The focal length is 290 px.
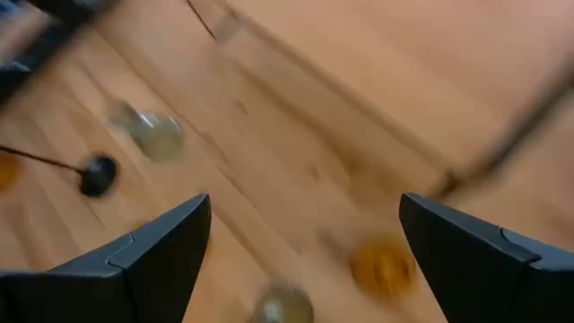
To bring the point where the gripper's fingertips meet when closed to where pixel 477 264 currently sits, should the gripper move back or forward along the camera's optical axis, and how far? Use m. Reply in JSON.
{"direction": "back", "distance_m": 0.037}

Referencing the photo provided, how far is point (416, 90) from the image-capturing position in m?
0.363

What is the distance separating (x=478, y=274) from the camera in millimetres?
72

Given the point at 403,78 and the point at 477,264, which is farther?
the point at 403,78

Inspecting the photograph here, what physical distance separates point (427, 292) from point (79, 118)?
0.565 metres

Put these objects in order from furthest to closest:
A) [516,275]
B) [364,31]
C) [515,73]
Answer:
[364,31] → [515,73] → [516,275]

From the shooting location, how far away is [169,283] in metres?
0.073

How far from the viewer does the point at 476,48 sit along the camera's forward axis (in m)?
0.361

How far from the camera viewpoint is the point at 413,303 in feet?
0.988

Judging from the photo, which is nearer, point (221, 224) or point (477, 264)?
point (477, 264)

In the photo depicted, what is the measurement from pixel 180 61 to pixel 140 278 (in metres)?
0.465

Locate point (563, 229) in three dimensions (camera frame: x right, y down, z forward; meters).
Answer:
(0.280, 0.068, 0.289)

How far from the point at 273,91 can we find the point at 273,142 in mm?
75

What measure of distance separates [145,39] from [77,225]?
322 mm

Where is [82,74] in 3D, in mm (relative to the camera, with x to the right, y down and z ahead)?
(-361, -153, 509)

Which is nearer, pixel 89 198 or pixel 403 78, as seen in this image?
pixel 403 78

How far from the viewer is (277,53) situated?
42.7 cm

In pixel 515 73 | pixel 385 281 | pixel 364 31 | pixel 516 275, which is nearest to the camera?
pixel 516 275

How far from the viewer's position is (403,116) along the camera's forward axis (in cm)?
35.8

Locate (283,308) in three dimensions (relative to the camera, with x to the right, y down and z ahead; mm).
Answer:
(-2, 167, 329)

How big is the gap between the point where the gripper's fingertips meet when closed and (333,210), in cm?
24.5

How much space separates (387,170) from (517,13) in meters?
0.260

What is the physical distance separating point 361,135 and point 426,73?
0.116 metres

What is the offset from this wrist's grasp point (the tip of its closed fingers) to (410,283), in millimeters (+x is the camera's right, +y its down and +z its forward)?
(122, 111, 197)

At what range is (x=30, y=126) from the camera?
504 millimetres

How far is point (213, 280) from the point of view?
35.6 centimetres

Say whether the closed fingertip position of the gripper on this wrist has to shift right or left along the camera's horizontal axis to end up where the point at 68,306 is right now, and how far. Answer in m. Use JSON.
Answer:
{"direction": "left", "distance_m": 0.043}
